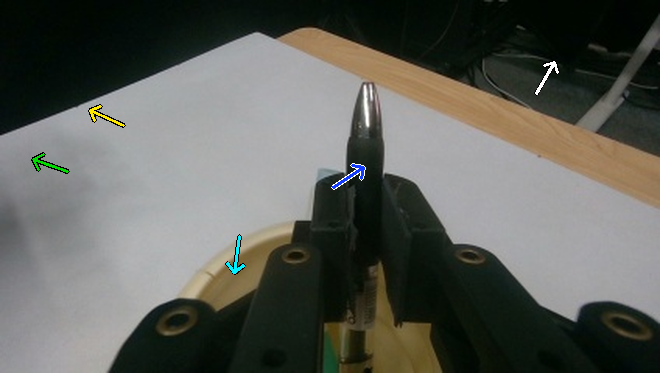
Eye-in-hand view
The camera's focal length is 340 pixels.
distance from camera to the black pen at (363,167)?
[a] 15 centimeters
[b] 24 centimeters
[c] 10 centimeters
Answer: c
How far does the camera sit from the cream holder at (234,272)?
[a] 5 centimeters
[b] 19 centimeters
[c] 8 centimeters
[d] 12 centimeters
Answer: d
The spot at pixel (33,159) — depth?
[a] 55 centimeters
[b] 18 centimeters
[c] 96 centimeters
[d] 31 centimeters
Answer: d
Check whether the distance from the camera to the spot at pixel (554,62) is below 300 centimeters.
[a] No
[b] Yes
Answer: b
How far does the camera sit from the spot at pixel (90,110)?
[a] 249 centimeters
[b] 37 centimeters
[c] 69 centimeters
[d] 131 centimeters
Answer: b
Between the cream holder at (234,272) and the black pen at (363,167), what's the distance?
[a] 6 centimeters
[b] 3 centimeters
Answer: a
